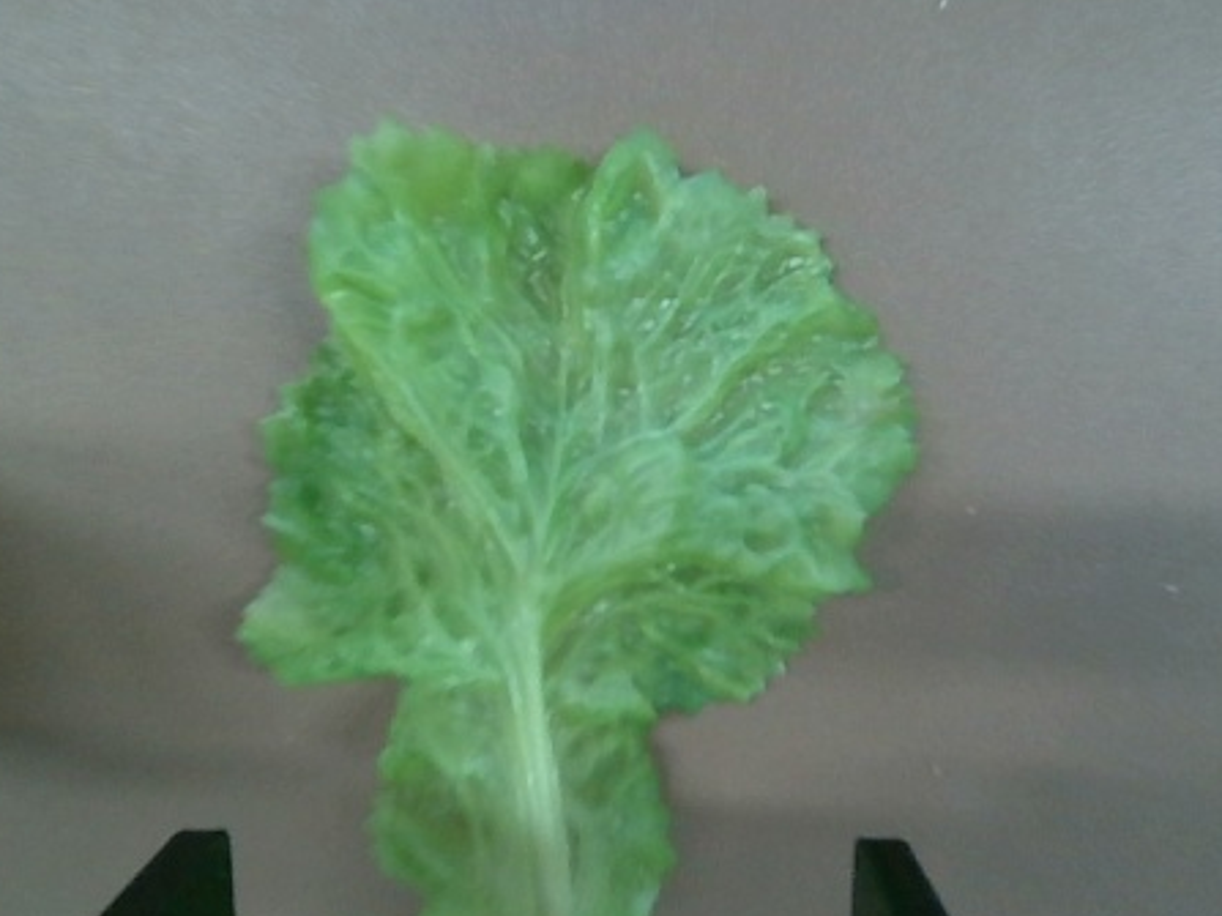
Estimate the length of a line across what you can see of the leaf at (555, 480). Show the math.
Real size ≈ 13.8 cm
Edges: (394, 874), (682, 171)
Size in pixels = √((682 − 394)² + (874 − 171)²) = 760 px
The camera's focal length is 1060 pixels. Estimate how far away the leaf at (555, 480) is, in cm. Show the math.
Depth = focal length × real size / size in pixels = 1060 × 13.8 / 760 = 19.2 cm
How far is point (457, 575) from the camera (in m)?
0.188
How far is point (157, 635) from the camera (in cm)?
20.7
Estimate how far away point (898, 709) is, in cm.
20.9
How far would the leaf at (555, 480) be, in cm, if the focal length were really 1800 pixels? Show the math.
Depth = focal length × real size / size in pixels = 1800 × 13.8 / 760 = 32.7 cm
